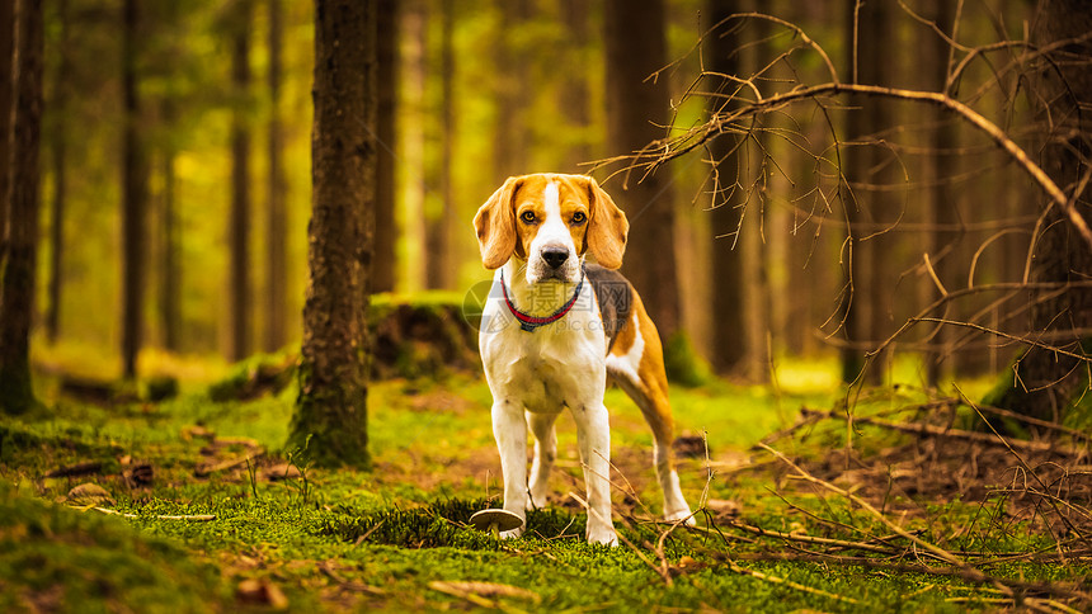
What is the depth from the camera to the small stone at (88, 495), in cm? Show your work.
Edge pixels: (67, 497), (112, 498)
Real span parallel to the image plane: about 26.6 cm
Span in pixels = sqrt((112 - 67)^2 + (498 - 497)^2) = 45 px
Focal length: about 770 px
Distance = focal length * real span / span in pixels = 770 * 26.6 / 45 = 455.2 cm
